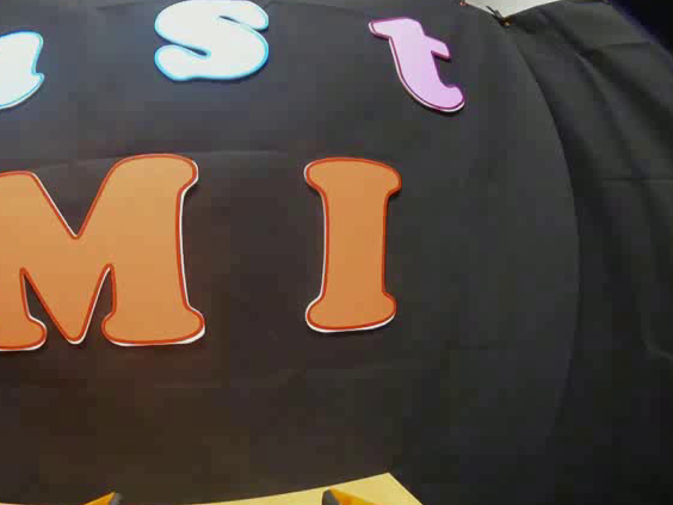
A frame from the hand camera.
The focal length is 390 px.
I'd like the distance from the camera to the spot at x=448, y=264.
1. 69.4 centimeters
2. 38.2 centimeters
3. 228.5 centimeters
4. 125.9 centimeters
1

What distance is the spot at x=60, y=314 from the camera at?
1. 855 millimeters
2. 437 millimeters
2

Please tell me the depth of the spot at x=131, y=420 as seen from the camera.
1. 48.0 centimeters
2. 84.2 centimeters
1

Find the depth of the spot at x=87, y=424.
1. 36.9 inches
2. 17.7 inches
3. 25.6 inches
2

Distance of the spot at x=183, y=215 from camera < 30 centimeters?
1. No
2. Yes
1

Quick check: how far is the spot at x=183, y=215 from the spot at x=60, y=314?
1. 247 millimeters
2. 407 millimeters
1

